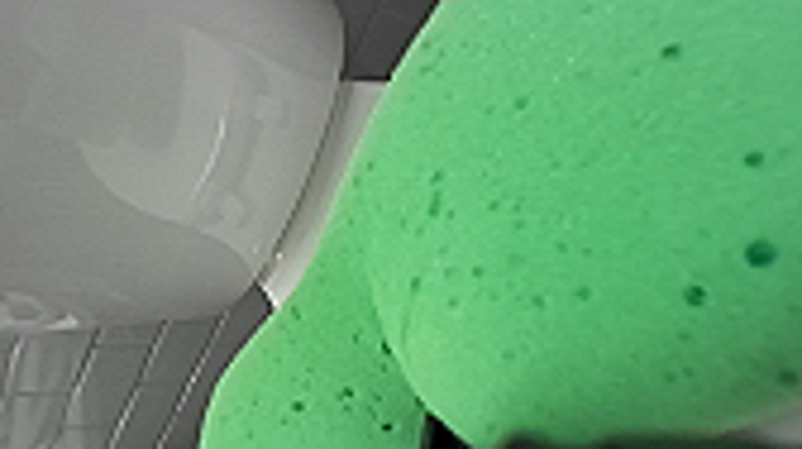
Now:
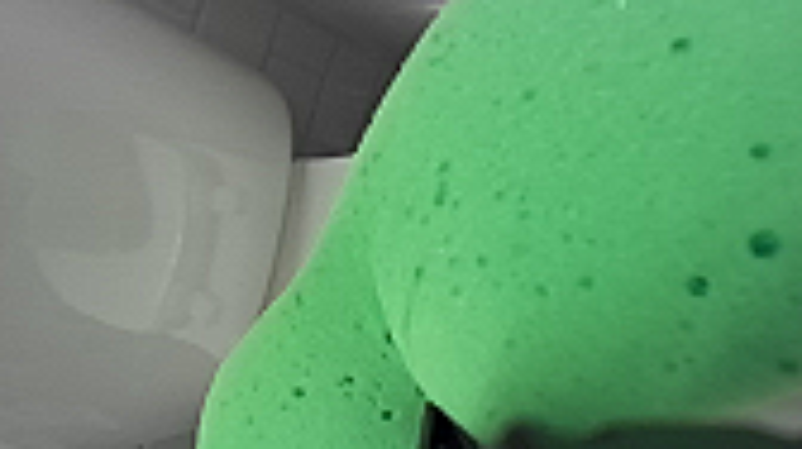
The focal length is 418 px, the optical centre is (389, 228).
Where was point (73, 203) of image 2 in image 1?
[126, 87]
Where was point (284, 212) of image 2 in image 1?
[322, 132]
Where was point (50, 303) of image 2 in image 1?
[96, 180]
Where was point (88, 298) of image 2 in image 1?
[131, 182]
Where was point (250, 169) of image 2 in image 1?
[296, 82]
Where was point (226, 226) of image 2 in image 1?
[266, 136]
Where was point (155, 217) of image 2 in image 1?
[200, 115]
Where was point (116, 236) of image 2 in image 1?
[162, 127]
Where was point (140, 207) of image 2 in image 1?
[187, 103]
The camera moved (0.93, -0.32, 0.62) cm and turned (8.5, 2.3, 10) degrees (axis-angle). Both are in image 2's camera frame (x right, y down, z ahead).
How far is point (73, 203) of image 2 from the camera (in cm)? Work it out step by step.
Same point in image 1: (126, 87)
Lens distortion: small
With the camera's turn undone = (126, 87) rotated by (-8.5, -2.3, -10) degrees = (95, 198)
Disparity in x = 95 - 73 = 22 px
Pixels from centre = 95 - 389 = -294 px
Depth = (focal length * move right - pixels from centre * move ahead) / disparity = (418 * 0.93 - (-294) * 0.62) / 22 = (388.74 - (-182.28)) / 22 = 571.02 / 22 = 26.0 cm
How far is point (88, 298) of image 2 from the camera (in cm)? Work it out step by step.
Same point in image 1: (131, 182)
Lens distortion: small
With the camera's turn undone = (131, 182) rotated by (-8.5, -2.3, -10) degrees = (108, 292)
Disparity in x = 108 - 88 = 20 px
Pixels from centre = 108 - 389 = -281 px
Depth = (focal length * move right - pixels from centre * move ahead) / disparity = (418 * 0.93 - (-281) * 0.62) / 20 = (388.74 - (-174.22)) / 20 = 562.96 / 20 = 28.1 cm
